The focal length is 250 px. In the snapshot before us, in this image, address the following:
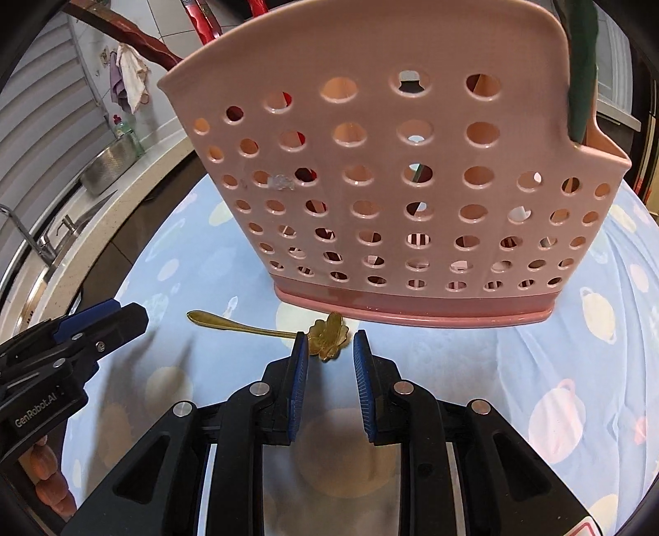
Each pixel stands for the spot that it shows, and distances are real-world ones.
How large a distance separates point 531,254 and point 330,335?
0.357ft

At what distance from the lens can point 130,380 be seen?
0.15 metres

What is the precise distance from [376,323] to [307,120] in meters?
0.11

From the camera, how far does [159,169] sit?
1.319ft

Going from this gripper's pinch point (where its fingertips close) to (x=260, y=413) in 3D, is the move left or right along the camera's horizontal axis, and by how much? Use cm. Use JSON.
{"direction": "left", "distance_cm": 2.4}

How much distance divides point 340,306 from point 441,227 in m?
0.08

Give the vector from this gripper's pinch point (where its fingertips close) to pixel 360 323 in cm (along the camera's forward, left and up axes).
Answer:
(1.4, -1.6, 1.1)

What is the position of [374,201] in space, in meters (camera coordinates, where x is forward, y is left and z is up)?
(0.083, -0.015, 0.026)

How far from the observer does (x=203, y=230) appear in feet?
0.82

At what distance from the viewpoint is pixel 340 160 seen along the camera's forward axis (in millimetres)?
74

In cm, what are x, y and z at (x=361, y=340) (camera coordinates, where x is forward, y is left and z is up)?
(11.2, -1.4, -2.9)

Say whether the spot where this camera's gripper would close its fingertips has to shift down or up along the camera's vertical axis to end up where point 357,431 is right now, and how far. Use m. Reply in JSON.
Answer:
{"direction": "down", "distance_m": 0.037}

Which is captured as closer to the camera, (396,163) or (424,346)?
(396,163)

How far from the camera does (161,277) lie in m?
0.22

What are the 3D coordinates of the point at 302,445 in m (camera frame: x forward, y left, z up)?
(0.106, 0.014, -0.083)

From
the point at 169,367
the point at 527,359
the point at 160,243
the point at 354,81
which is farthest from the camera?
the point at 160,243

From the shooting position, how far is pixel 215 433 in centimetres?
6.5

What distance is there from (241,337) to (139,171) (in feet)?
1.72

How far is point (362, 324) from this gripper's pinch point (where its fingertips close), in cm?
2.3

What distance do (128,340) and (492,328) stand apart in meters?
0.20

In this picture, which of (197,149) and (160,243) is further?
(160,243)

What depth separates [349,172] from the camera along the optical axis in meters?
0.08

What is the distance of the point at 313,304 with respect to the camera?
0.503ft

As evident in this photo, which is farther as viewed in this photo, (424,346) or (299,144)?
(424,346)

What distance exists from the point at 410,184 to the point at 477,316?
87mm

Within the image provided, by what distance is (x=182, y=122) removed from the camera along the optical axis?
0.08m

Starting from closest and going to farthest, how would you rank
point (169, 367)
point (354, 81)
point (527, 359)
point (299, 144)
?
point (354, 81)
point (299, 144)
point (527, 359)
point (169, 367)
